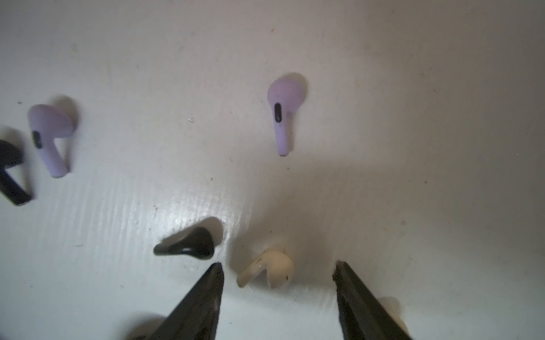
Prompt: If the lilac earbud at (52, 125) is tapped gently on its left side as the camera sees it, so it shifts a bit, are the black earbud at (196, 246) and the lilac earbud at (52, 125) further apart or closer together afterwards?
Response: closer together

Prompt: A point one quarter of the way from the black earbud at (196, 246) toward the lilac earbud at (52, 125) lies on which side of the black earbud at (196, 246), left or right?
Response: left

